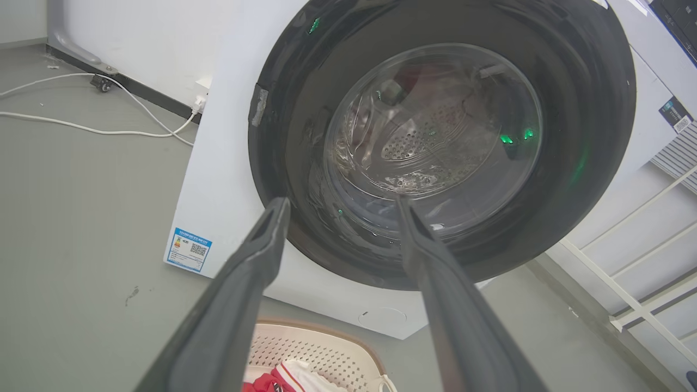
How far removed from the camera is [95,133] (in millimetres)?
751

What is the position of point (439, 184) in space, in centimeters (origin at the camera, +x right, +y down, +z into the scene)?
(16.2, -0.5, 46.8)

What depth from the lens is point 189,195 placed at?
44.1cm

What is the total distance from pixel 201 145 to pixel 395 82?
0.946 ft

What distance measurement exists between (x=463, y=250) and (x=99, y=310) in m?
0.652

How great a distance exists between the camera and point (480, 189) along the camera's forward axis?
0.443 meters

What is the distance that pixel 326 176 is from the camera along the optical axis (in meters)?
0.404

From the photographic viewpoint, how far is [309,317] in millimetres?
637

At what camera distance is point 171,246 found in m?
0.517

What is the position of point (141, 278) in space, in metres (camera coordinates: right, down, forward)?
(-0.418, 0.185, 0.530)

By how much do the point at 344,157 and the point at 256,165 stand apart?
0.132m

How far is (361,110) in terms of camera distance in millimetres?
378

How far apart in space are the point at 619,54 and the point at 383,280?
1.440 feet

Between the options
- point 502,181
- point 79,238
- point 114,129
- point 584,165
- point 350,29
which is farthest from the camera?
point 114,129

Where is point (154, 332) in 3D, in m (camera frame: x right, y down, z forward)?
(-0.353, 0.266, 0.474)

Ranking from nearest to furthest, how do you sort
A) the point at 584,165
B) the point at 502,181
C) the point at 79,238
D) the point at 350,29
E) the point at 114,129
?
the point at 350,29
the point at 584,165
the point at 502,181
the point at 79,238
the point at 114,129

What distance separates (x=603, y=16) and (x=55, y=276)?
886mm

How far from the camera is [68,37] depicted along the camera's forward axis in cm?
85.0

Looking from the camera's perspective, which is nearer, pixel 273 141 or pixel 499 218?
pixel 273 141

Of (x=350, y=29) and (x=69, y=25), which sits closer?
(x=350, y=29)

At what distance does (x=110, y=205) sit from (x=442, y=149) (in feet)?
2.430

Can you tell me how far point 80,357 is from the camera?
0.397 metres

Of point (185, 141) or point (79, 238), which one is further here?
point (185, 141)
